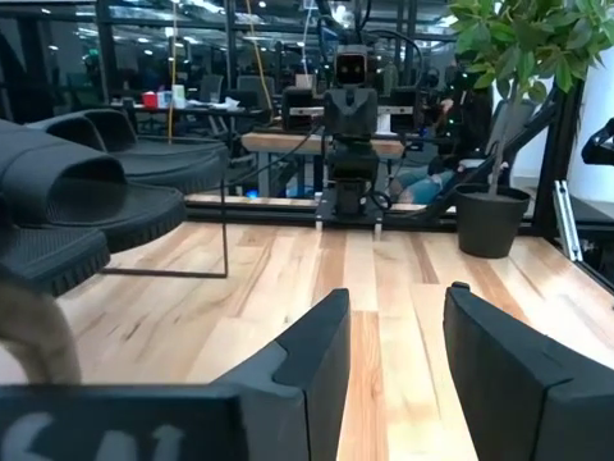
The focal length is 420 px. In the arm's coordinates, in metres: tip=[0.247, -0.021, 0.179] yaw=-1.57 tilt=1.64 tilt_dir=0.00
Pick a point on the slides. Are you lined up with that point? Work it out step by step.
Slides: pixel (72, 192)
Spot straight below the gripper: below the image
Error right in the image ~ -0.186 m
Error up in the image ~ 0.146 m
Image right, in the arm's axes = (cos(yaw), sin(yaw)) = (cos(-1.57), sin(-1.57)) = (0.001, -1.000)
Image up, in the arm's axes = (-sin(yaw), cos(yaw)) = (1.000, 0.001)
Move = error right * image right + error up * image up = -0.186 * (0.001, -1.000) + 0.146 * (1.000, 0.001) = (0.146, 0.186) m
Goal = tip + move = (0.247, -0.021) + (0.146, 0.186) = (0.393, 0.165) m
Length of the move = sqrt(0.146**2 + 0.186**2) = 0.236 m
Lined up (within 0.02 m)? 0.236 >= 0.02, so no
